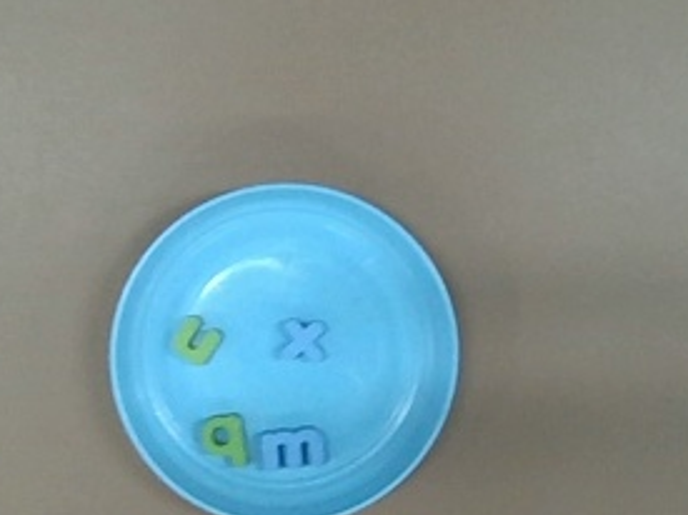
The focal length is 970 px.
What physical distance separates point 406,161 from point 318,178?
5.4cm

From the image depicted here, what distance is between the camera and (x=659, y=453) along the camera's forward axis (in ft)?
2.020

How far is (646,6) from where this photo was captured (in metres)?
0.599

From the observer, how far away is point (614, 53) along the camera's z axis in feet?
1.961

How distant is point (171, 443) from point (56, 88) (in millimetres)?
218

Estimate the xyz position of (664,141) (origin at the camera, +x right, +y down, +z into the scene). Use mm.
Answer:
(195, -71, 605)

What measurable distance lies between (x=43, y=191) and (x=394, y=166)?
0.207 m

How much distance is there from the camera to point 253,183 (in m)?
0.574

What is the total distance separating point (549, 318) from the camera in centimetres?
60.1

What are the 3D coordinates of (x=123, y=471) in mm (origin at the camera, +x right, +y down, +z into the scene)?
(-132, 128, 572)

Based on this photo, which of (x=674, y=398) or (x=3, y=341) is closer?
(x=3, y=341)

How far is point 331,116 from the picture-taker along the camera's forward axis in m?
0.578

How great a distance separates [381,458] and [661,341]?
0.191m

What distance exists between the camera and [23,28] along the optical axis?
551mm

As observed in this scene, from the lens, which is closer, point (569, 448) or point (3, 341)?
point (3, 341)

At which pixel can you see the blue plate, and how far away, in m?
(364, 266), 0.578 m

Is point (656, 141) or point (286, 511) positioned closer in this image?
point (286, 511)

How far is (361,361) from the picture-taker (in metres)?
0.581
